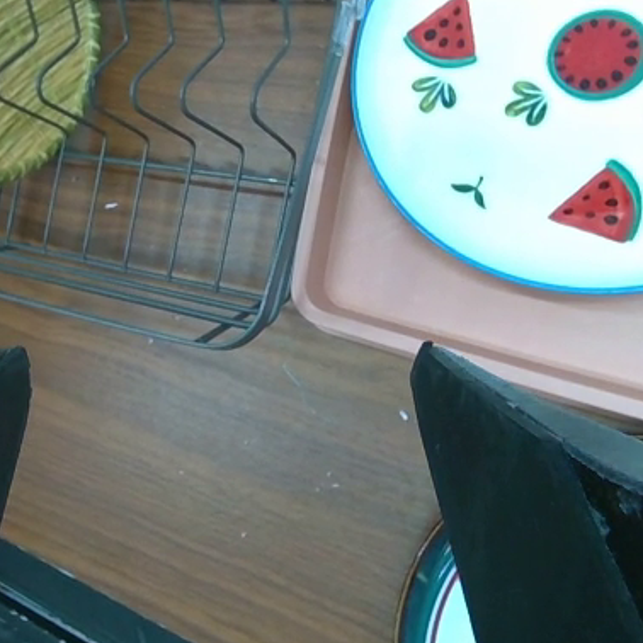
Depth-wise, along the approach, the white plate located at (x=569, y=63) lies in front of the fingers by 18cm.
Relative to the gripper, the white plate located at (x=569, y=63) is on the right.
